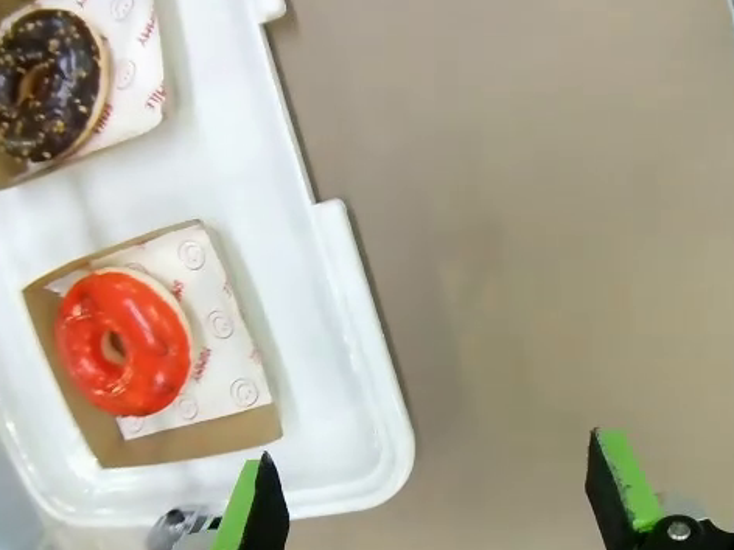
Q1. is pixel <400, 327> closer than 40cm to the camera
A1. Yes

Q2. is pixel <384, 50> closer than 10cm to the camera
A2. No

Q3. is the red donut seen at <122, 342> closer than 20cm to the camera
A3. No

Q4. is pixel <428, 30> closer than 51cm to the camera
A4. Yes

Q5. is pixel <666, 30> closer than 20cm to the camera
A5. No

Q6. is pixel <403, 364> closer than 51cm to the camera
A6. Yes

